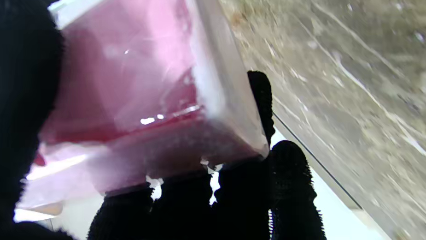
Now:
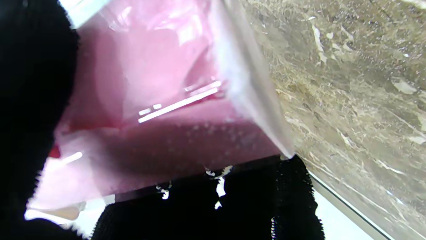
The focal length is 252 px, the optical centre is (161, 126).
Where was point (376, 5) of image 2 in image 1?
out of view
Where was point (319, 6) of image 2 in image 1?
out of view
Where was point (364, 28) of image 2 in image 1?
out of view
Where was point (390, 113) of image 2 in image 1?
[295, 20]
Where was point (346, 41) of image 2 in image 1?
out of view
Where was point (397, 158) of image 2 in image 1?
[302, 66]
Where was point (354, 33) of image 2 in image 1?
out of view
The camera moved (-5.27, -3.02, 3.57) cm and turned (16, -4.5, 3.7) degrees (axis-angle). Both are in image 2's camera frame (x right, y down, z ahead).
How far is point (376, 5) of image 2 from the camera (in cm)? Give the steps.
Same point in image 1: out of view, so can't triangulate
Depth by eye ≈ 15.7 cm
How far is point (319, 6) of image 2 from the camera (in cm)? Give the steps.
Same point in image 1: out of view, so can't triangulate
Depth by eye ≈ 19.5 cm
